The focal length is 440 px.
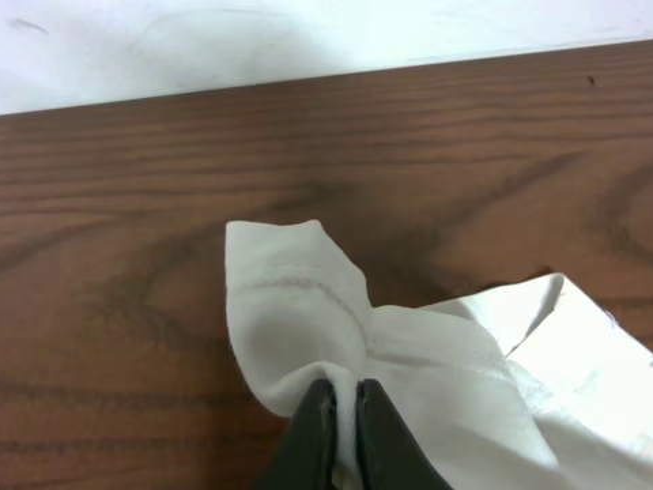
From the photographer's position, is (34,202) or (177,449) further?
(34,202)

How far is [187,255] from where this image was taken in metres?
0.184

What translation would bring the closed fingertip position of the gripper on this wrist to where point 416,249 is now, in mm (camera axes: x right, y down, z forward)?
(35, -32, 89)

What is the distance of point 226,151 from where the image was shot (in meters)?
0.205

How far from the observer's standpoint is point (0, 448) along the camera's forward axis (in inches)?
6.08

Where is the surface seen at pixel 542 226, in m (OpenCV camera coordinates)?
(0.094, -0.008, 0.188)

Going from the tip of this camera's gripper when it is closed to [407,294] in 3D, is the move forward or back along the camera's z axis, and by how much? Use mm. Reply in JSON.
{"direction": "forward", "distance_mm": 81}

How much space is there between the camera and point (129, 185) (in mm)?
198

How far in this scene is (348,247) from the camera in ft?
0.606

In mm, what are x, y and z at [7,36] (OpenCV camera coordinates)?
(-126, -83, 179)

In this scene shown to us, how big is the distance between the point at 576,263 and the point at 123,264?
7.39 inches

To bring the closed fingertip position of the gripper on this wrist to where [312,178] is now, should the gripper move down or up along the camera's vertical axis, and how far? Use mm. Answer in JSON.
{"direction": "up", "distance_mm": 63}

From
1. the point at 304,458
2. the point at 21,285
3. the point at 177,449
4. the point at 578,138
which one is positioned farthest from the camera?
the point at 578,138

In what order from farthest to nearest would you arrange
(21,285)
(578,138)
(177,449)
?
1. (578,138)
2. (21,285)
3. (177,449)

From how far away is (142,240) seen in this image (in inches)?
7.34

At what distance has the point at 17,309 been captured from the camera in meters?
0.175

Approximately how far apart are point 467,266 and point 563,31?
0.463 ft

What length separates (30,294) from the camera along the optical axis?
0.177 m

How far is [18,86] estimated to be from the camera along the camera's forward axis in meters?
0.201

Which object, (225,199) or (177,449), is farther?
(225,199)

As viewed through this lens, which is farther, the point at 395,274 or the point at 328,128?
the point at 328,128

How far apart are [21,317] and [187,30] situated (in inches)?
5.24

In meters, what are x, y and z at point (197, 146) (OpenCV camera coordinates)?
(-0.059, -0.045, 0.206)

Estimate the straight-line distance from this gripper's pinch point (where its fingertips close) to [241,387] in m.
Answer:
0.077

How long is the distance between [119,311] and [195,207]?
5.2 cm
